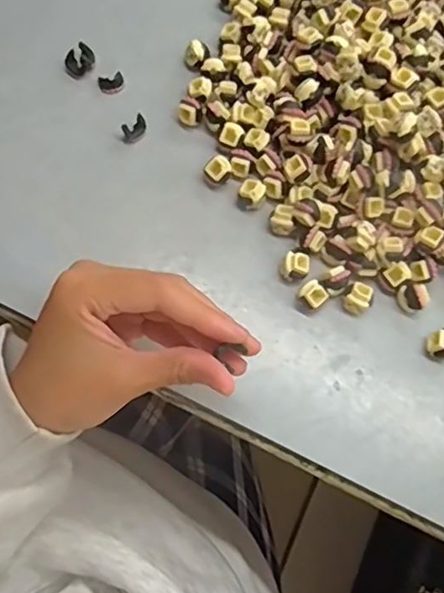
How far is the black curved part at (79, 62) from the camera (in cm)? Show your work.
Opposite edges: (65, 72), (92, 50)
Actual span ≈ 2.2 cm
Apparent span = √((92 − 65)² + (72 − 50)²) = 35 px
Focal length ≈ 580 px
Depth = focal length × actual span / apparent span = 580 × 2.2 / 35 = 36.5 cm
